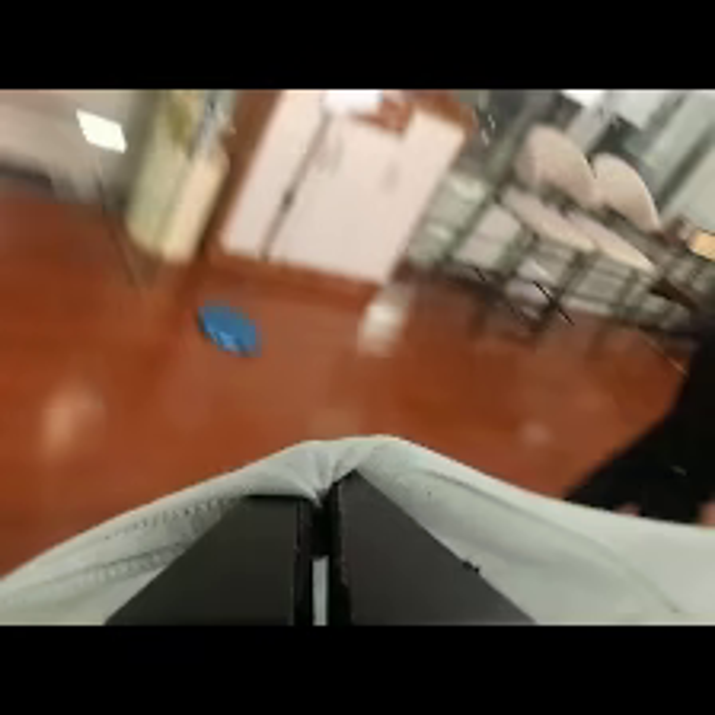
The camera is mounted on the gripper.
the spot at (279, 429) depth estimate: 1.90 m
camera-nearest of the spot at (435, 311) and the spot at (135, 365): the spot at (135, 365)
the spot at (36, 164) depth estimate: 2.14 m
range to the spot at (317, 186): 2.40 m
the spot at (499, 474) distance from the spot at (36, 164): 1.58 m
